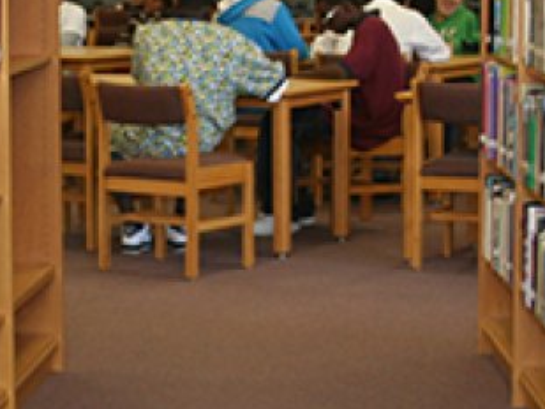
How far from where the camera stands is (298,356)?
23.7 feet

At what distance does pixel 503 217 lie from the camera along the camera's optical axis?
6.70 metres

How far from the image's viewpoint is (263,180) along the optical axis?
32.7 ft

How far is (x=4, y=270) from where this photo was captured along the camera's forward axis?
20.0 ft

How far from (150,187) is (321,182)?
1827 millimetres

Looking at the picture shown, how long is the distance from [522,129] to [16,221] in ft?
5.39

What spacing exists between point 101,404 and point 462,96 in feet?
8.93

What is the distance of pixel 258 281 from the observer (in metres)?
8.69

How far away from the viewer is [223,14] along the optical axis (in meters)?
10.4

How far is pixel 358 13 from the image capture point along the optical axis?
11.6m

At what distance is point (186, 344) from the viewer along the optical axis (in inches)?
291

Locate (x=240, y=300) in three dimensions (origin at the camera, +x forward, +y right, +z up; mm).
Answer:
(8255, -115, -348)

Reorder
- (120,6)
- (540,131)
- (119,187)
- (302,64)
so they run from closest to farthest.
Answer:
(540,131) → (119,187) → (302,64) → (120,6)

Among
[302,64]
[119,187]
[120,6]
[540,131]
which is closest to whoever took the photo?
[540,131]

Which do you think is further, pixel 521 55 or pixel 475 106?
pixel 475 106

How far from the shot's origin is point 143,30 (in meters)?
8.98

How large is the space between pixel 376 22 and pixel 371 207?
36.6 inches

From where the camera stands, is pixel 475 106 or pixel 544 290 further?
pixel 475 106

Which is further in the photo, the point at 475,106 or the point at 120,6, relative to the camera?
the point at 120,6

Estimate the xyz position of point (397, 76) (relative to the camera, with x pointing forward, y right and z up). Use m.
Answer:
(9.93, 0.54, 0.56)

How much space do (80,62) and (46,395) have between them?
432cm

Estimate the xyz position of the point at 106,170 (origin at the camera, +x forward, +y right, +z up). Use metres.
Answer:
(8.76, -0.64, 0.13)

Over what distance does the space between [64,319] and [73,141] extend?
2.02 metres
